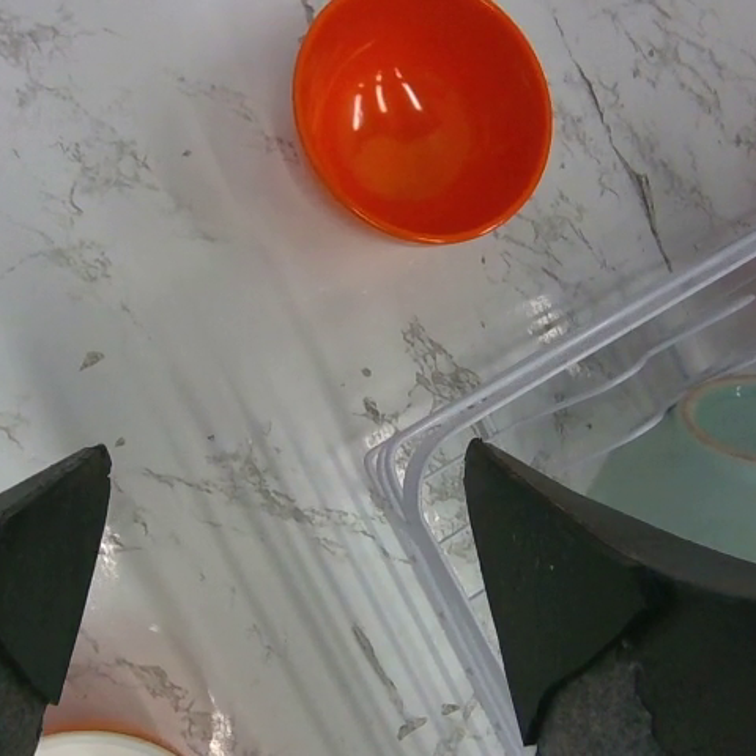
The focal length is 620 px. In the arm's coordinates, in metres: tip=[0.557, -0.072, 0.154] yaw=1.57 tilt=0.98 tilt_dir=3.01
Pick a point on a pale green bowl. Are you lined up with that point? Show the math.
Pale green bowl: pixel (704, 476)
Going straight down, the gripper lands at: (234, 447)
Gap right in the image ≈ 0.160 m
Gap up in the image ≈ -0.010 m
Image right, in the arm's axes = (cos(yaw), sin(yaw)) = (cos(1.57), sin(1.57)) = (0.001, 1.000)
Image up, in the arm's axes = (-sin(yaw), cos(yaw)) = (-1.000, 0.001)
Move = gap right × image right + gap up × image up = 0.160 × (0.001, 1.000) + (-0.010) × (-1.000, 0.001) = (0.010, 0.160) m
Goal = tip + move = (0.557, -0.072) + (0.010, 0.160) = (0.567, 0.088) m
Length of the move = √(0.010² + 0.160²) = 0.160 m
Lined up (within 0.02 m)? 0.160 ≥ 0.02, so no
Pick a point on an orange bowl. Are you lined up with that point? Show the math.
Orange bowl: pixel (426, 114)
Going straight down, the gripper lands at: (234, 447)
Gap right in the image ≈ 0.083 m
Gap up in the image ≈ 0.150 m
Image right, in the arm's axes = (cos(yaw), sin(yaw)) = (cos(1.57), sin(1.57)) = (0.001, 1.000)
Image up, in the arm's axes = (-sin(yaw), cos(yaw)) = (-1.000, 0.001)
Move = gap right × image right + gap up × image up = 0.083 × (0.001, 1.000) + 0.150 × (-1.000, 0.001) = (-0.150, 0.083) m
Goal = tip + move = (0.557, -0.072) + (-0.150, 0.083) = (0.407, 0.011) m
Length of the move = √((-0.150)² + 0.083²) = 0.171 m
Lined up (within 0.02 m)? 0.171 ≥ 0.02, so no
